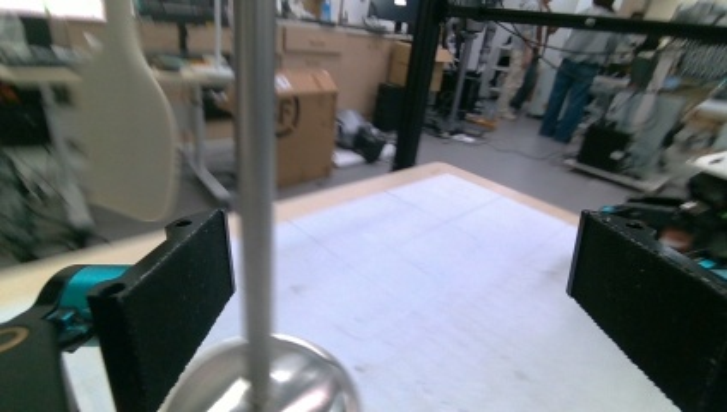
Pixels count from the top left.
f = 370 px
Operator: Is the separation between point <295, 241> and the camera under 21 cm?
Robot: No
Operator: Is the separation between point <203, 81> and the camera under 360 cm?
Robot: Yes
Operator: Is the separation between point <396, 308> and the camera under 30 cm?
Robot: No
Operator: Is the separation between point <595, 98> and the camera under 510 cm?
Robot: Yes
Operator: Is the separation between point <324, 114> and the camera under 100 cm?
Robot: No
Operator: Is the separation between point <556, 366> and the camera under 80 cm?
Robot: Yes
